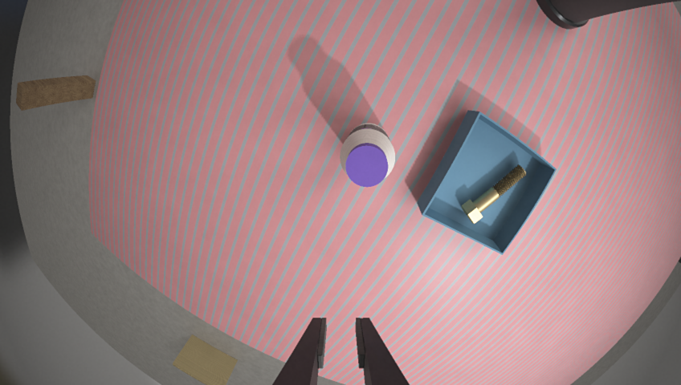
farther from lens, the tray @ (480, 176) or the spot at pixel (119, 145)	spot at pixel (119, 145)
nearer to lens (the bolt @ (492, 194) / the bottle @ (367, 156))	bottle
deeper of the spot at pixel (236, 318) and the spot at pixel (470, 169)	spot at pixel (236, 318)
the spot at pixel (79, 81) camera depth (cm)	100
